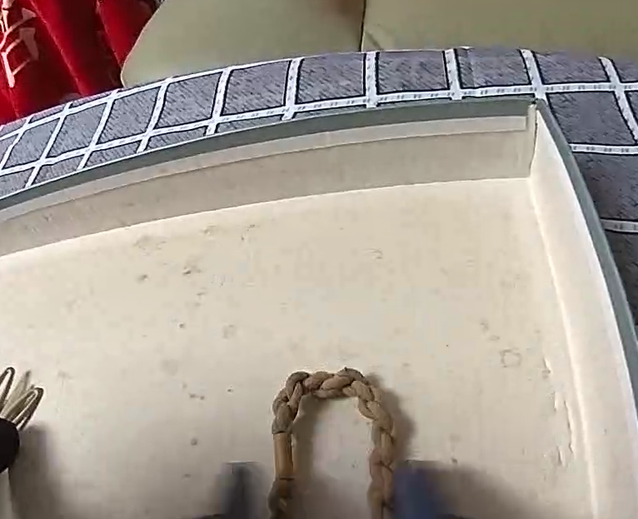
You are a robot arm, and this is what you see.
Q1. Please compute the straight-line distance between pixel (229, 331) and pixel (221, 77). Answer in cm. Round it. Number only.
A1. 17

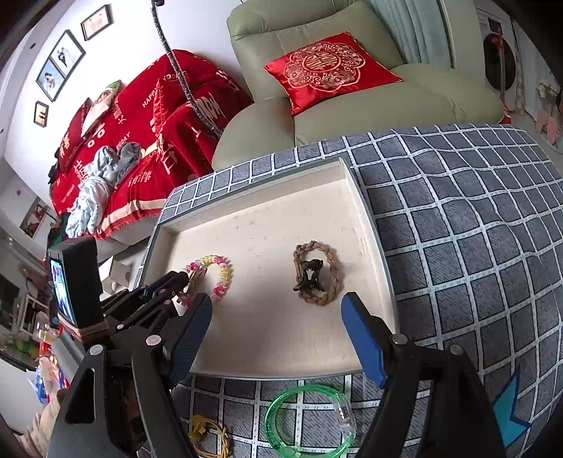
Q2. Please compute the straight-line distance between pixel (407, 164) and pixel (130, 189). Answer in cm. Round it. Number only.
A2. 117

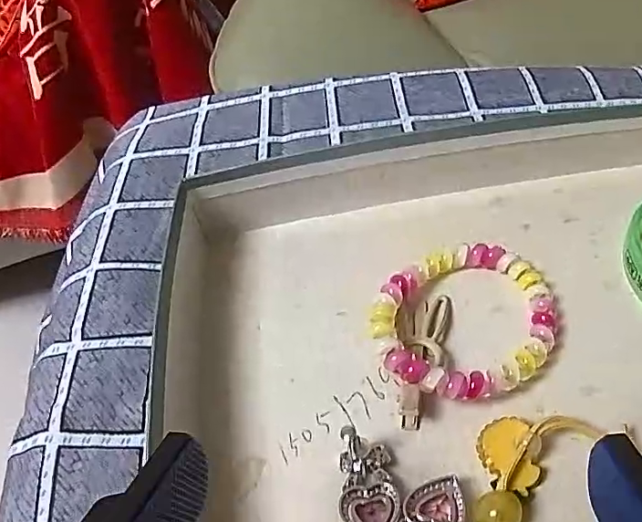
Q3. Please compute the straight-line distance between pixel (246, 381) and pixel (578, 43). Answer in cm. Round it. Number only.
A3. 54

